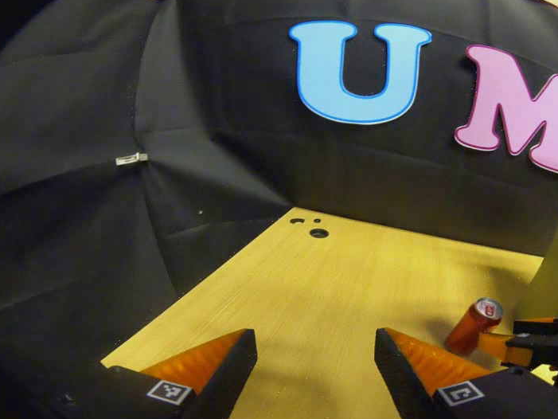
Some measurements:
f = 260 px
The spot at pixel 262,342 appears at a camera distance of 351 mm.
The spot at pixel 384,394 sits 241 mm from the camera.
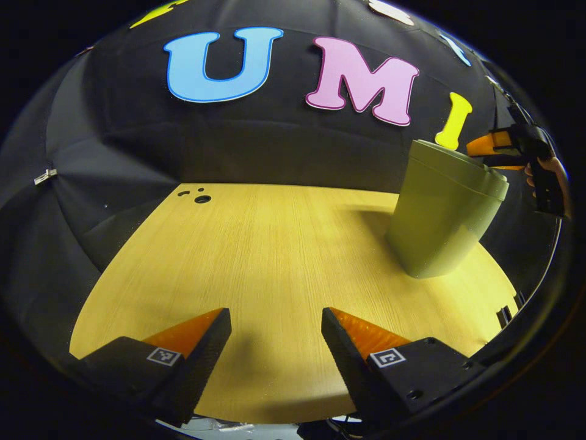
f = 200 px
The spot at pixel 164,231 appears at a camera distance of 408 mm.
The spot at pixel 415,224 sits 356 mm from the camera.
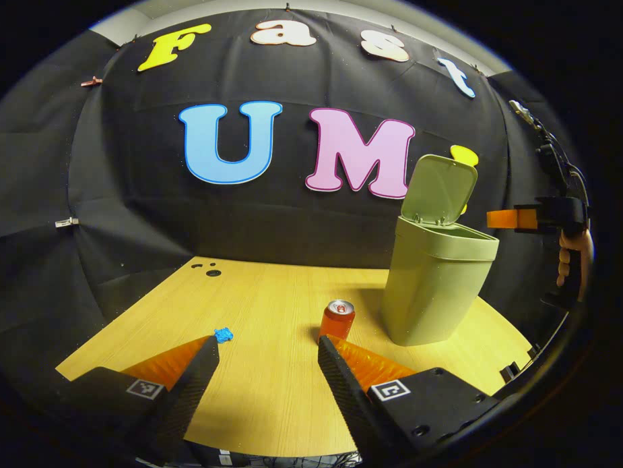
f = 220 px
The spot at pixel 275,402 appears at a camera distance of 237 mm.
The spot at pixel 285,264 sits 798 mm from the camera.
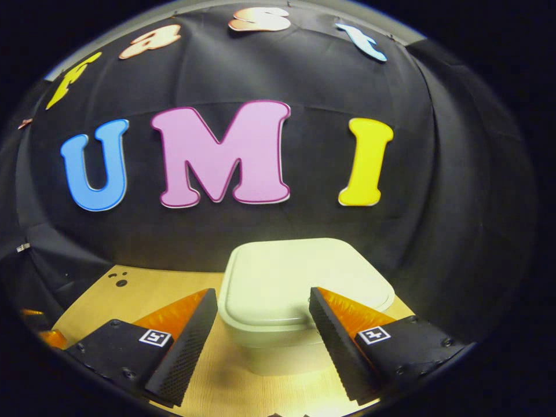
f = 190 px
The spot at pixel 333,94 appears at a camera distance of 388 mm.
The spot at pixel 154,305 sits 417 mm from the camera.
